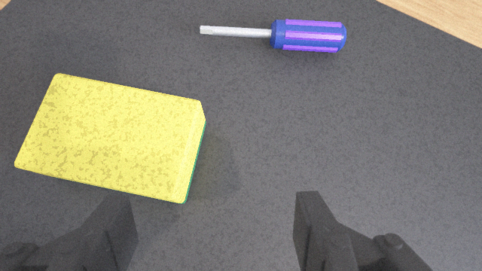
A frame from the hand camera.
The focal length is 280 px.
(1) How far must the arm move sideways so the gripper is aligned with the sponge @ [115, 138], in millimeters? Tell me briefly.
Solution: Close to 63 millimetres to the left.
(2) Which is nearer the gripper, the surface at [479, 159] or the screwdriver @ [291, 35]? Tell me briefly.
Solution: the screwdriver @ [291, 35]
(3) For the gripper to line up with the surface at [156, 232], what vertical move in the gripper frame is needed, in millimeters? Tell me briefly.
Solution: 64 millimetres down relative to the gripper axis.
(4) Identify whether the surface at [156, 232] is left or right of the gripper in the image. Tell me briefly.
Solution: Left!
